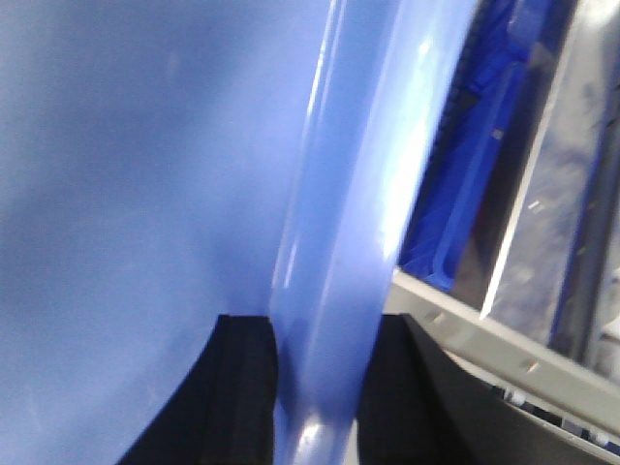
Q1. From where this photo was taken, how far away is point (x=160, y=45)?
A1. 15.9 centimetres

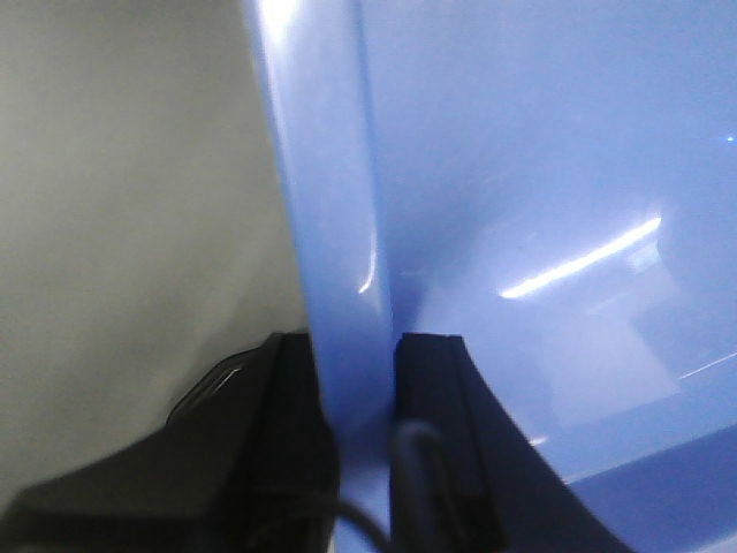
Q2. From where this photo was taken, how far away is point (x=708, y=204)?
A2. 15.4 centimetres

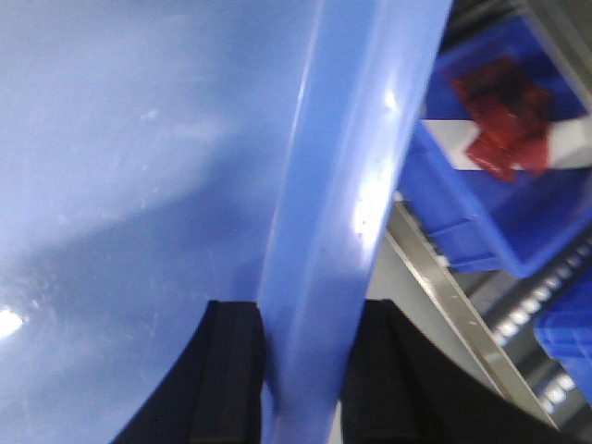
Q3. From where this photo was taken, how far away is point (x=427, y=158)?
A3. 61.5 centimetres

